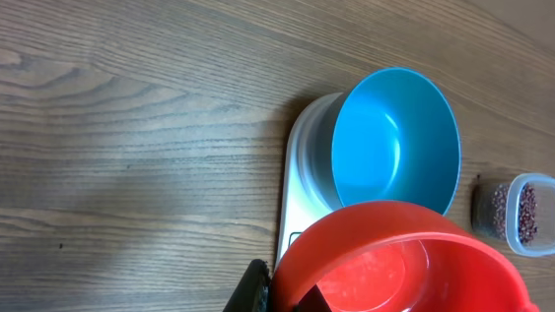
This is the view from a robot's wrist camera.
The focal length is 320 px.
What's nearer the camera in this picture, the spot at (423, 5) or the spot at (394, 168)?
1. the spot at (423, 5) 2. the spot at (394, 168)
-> 2
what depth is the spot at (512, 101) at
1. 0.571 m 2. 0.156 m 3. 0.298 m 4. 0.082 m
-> 1
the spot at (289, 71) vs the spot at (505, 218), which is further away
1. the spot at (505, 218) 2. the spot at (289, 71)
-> 1
